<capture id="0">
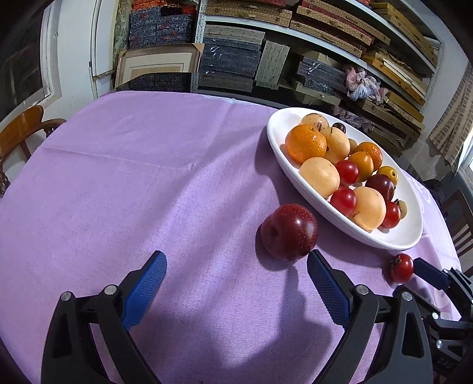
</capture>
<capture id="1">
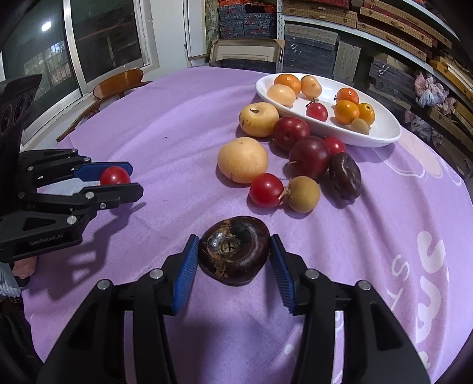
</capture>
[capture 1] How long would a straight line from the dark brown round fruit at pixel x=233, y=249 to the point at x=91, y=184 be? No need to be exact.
That's roughly 14 cm.
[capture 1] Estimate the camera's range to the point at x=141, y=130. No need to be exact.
Close to 24 cm.
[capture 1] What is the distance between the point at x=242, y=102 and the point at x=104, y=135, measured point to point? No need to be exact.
They're about 26 cm apart.
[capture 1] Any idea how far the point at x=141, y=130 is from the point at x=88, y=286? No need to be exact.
They're about 23 cm apart.
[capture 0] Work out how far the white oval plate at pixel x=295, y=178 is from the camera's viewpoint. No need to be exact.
14 cm.
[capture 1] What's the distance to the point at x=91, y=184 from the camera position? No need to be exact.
Its depth is about 13 cm.
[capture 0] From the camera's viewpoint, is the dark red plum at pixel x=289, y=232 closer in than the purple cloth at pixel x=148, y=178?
yes
